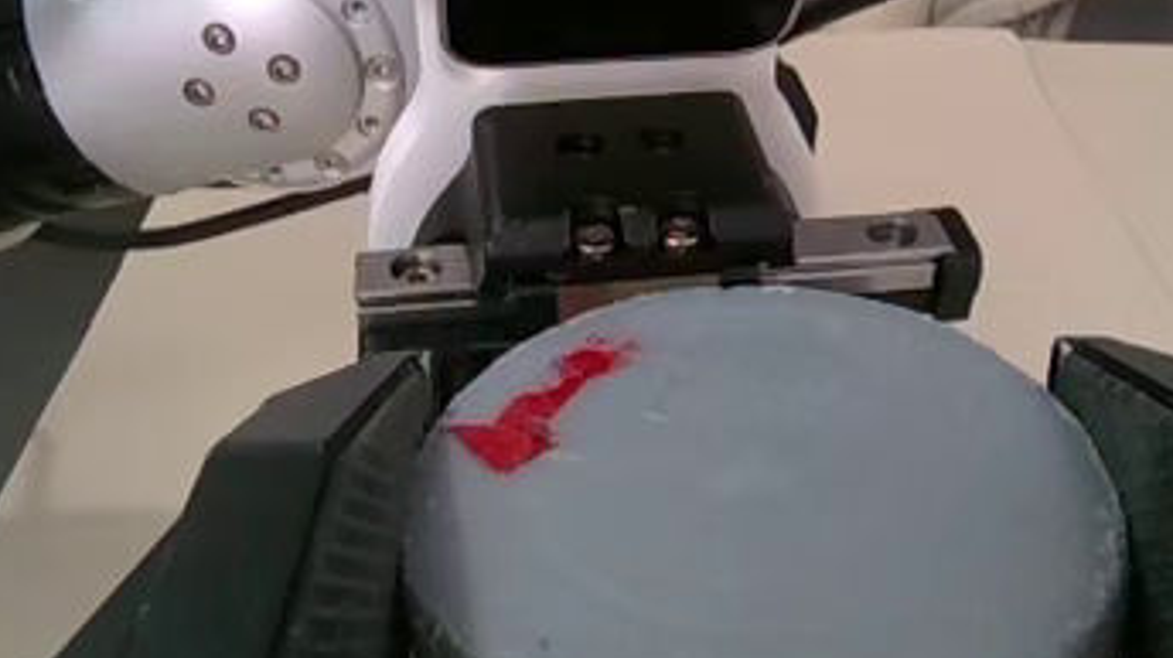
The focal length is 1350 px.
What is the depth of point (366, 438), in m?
0.082
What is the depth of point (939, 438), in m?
0.090
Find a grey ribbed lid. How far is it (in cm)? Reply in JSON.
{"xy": [772, 557], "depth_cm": 8.2}
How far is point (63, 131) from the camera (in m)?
0.241
